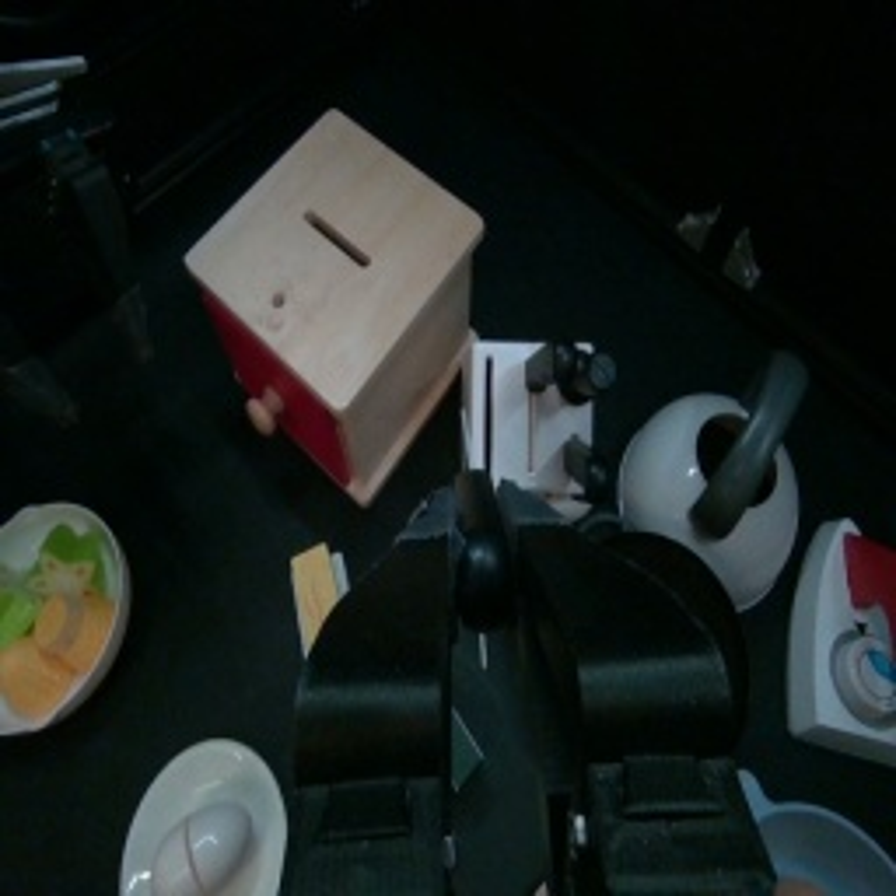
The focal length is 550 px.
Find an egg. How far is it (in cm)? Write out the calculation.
Position in the image: (204, 852)
Edge pixels: (159, 848), (246, 848)
Size in the image = 246 - 159 = 87 px
True size ≈ 5.2 cm
Depth = focal length × true size / size in the image = 550 × 5.2 / 87 = 32.9 cm
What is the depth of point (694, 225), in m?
0.553
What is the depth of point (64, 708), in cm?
37.4
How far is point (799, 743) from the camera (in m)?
0.385
